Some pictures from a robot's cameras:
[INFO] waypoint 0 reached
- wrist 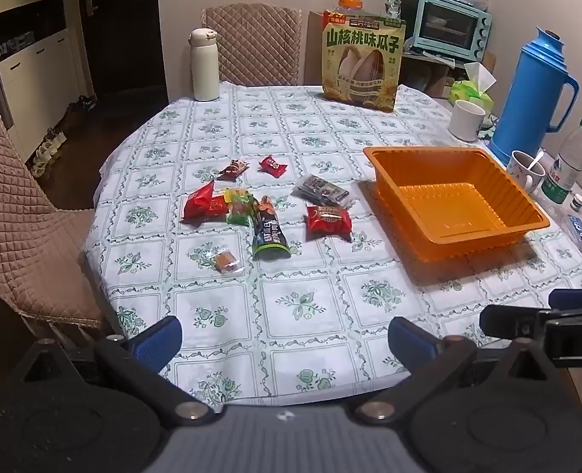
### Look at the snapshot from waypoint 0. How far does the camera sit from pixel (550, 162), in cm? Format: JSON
{"answer_cm": 69.7}

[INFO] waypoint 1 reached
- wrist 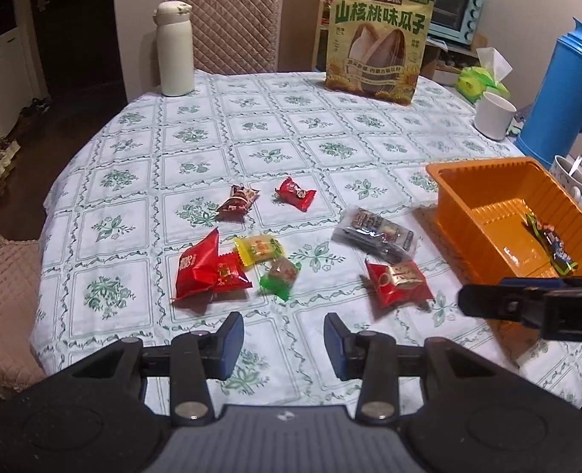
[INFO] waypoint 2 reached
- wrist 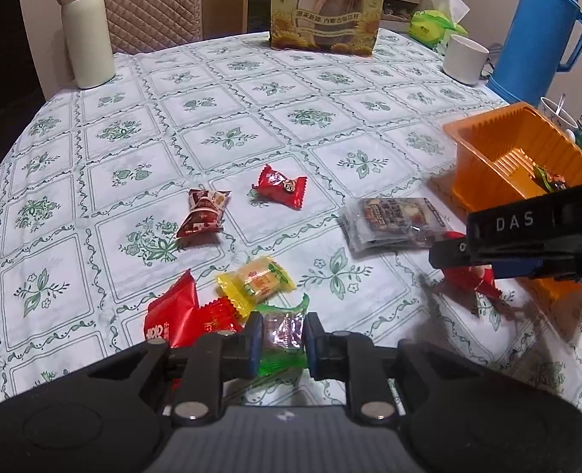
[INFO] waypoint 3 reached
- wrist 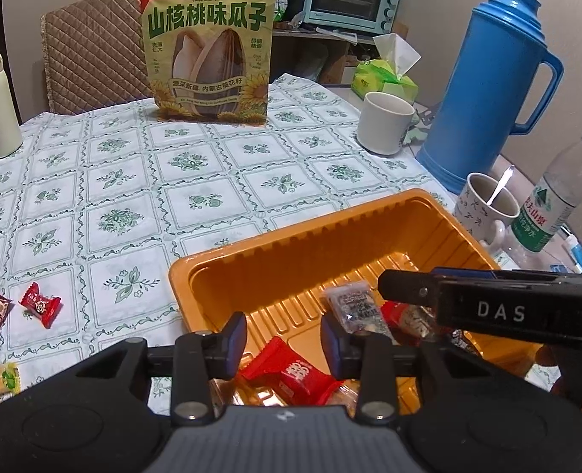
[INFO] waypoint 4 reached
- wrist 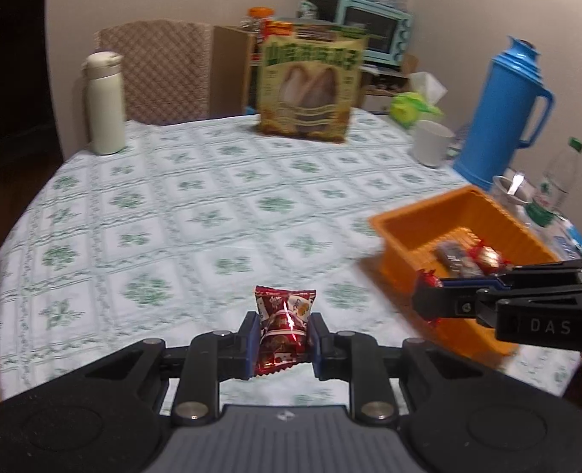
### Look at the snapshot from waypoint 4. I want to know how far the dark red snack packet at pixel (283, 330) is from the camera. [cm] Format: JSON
{"answer_cm": 13.9}

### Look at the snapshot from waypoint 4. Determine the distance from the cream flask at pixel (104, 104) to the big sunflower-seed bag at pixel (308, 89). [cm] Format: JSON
{"answer_cm": 37.2}

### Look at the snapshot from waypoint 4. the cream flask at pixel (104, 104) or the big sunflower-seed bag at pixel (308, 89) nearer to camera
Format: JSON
{"answer": "cream flask"}

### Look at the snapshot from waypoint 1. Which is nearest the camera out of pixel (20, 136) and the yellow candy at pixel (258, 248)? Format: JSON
{"answer": "yellow candy at pixel (258, 248)"}

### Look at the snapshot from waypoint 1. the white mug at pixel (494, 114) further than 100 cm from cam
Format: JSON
{"answer": false}

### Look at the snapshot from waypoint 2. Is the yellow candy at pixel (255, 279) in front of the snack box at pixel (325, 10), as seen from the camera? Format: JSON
{"answer": true}

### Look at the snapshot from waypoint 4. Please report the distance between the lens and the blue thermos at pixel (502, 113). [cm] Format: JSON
{"answer_cm": 50.7}

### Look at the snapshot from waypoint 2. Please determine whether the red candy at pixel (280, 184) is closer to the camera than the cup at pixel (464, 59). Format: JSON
{"answer": true}

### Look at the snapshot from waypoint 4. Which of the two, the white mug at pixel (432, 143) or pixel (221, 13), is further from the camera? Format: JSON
{"answer": "pixel (221, 13)"}

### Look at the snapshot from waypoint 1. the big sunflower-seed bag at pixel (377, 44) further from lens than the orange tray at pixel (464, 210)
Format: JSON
{"answer": true}

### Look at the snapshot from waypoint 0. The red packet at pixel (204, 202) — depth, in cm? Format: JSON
{"answer_cm": 41.8}

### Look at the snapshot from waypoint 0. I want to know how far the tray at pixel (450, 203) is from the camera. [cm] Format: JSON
{"answer_cm": 49.1}

